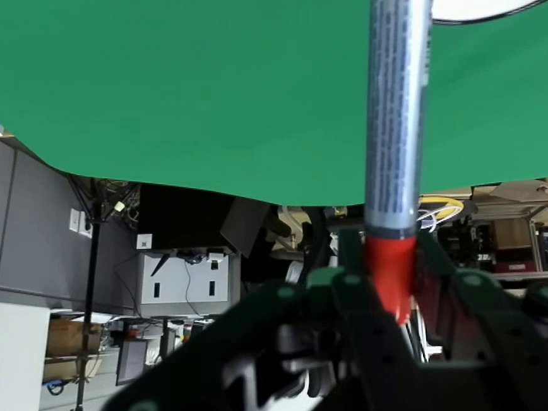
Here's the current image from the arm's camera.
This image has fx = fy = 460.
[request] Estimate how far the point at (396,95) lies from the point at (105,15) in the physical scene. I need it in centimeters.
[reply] roughly 25.9 centimeters
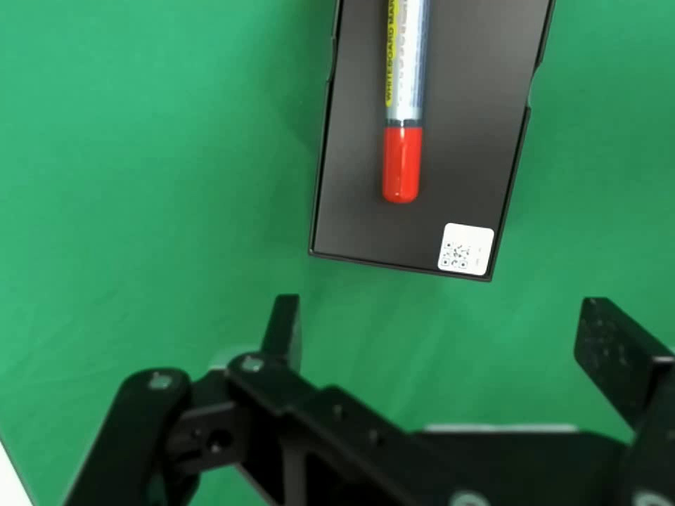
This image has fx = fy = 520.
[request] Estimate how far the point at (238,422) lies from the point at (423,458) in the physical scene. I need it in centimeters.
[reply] roughly 5.0 centimeters
